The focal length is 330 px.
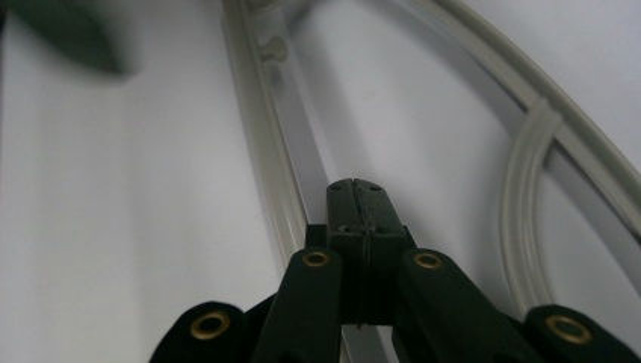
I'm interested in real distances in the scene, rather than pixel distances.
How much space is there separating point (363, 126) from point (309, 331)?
0.433ft

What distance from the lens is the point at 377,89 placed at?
175 mm

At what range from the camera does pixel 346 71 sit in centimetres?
18.3

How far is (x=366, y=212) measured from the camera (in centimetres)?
8.9

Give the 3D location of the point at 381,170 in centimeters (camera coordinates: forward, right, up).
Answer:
(16.1, 3.0, 0.5)

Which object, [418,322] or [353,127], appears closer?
[418,322]

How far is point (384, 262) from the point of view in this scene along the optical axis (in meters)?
0.08

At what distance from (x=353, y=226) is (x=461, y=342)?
37 mm

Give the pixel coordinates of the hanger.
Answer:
(277, 174)

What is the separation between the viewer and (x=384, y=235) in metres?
0.08

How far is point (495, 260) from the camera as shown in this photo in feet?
0.39

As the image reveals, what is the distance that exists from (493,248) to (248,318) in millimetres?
97

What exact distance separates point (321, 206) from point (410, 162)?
4.8cm

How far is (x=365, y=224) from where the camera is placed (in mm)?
83

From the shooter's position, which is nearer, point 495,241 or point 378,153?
point 495,241

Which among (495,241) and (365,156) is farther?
(365,156)

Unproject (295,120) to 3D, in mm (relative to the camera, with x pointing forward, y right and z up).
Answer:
(182, -14, 34)

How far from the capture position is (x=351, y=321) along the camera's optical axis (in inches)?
3.21
